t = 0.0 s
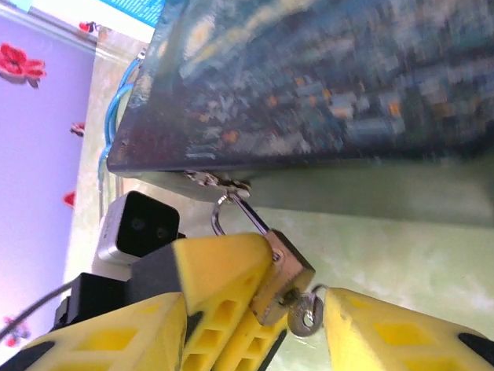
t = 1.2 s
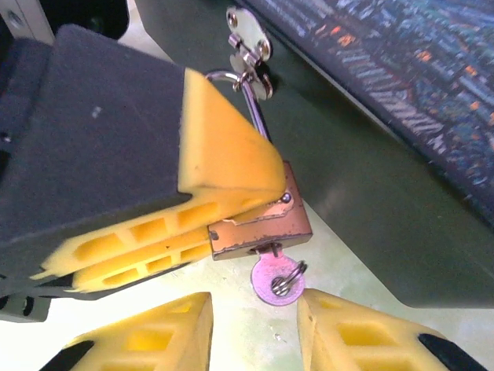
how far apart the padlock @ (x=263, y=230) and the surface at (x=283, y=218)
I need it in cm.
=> 0.7 cm
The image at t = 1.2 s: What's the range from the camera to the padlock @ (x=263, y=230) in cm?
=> 8.6 cm
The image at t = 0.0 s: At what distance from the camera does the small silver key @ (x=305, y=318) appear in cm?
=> 11.0 cm
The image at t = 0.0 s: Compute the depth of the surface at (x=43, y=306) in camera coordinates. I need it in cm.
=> 64.5 cm
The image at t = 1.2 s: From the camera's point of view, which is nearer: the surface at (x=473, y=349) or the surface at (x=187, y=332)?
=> The surface at (x=187, y=332)
